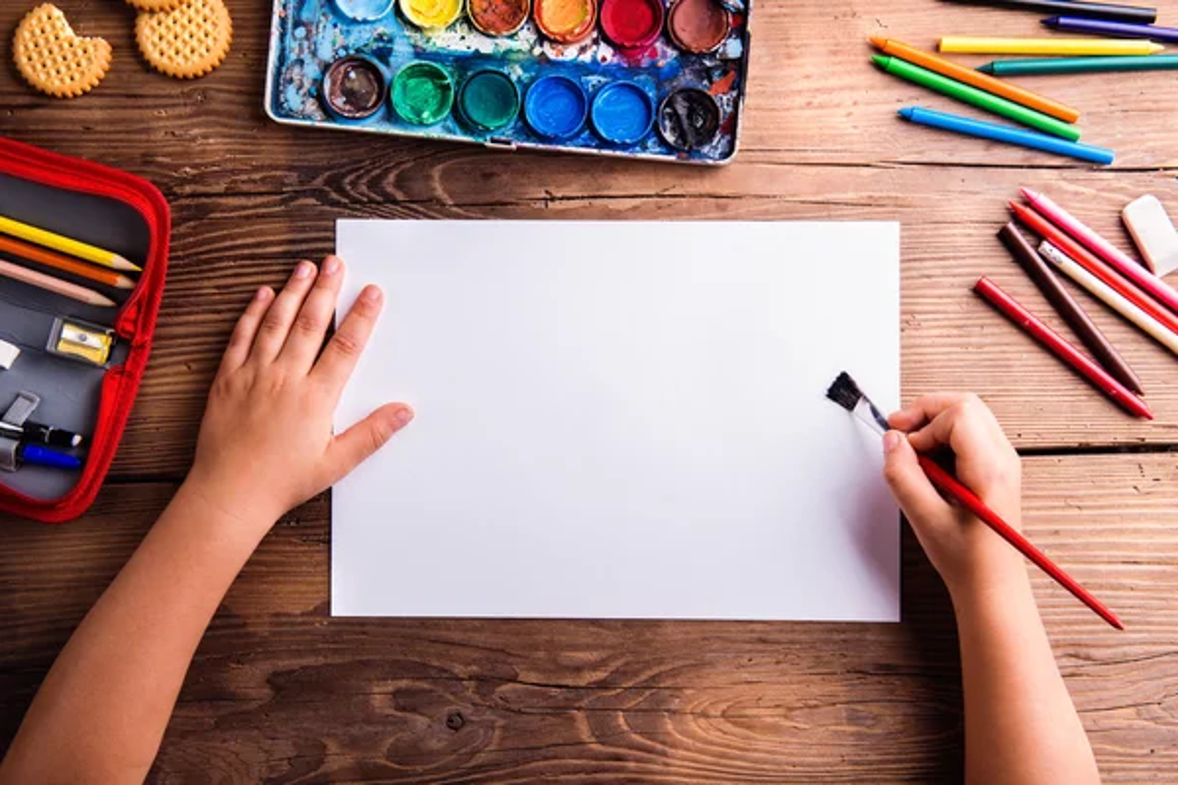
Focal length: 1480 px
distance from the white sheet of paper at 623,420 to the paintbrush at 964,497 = 17.8cm
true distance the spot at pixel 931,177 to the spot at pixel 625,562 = 25.9cm
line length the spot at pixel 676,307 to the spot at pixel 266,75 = 24.6cm
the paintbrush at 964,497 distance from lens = 72.3cm
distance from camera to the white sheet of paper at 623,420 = 77.4cm
